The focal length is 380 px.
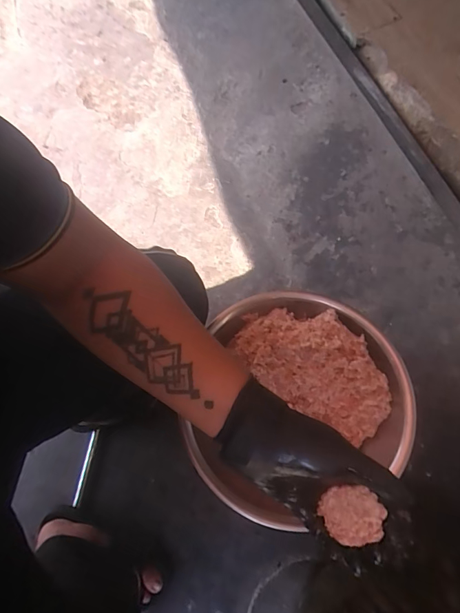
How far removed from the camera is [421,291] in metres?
0.840

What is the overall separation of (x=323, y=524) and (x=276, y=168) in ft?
2.927

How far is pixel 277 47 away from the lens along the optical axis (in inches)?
44.38

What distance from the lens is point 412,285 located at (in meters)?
0.849

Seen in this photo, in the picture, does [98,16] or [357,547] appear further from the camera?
[98,16]

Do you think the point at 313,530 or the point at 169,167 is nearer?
the point at 313,530

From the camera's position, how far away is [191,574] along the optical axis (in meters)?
0.763

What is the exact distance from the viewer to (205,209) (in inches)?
40.99

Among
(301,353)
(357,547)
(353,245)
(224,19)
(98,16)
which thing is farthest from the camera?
(98,16)

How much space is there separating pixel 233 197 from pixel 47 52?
82.5 cm

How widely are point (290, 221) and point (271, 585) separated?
2.630 feet

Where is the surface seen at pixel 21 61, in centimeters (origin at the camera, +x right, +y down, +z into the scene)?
(-67.4, -79.0, 124.1)

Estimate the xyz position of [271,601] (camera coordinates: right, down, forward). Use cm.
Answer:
(8.1, 57.1, 74.4)

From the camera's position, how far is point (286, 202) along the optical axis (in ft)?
3.289

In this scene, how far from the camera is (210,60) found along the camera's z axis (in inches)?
46.39

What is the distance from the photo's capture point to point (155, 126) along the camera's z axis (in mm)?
1141

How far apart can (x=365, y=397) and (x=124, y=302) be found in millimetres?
364

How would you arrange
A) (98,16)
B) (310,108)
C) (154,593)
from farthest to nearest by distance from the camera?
(98,16) → (310,108) → (154,593)

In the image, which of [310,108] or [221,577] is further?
[310,108]

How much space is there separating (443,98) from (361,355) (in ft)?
2.627

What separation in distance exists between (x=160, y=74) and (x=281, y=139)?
478 millimetres

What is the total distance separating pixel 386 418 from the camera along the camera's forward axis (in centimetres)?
53.7

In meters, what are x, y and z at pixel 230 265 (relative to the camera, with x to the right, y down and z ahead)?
(0.001, -0.105, 0.982)
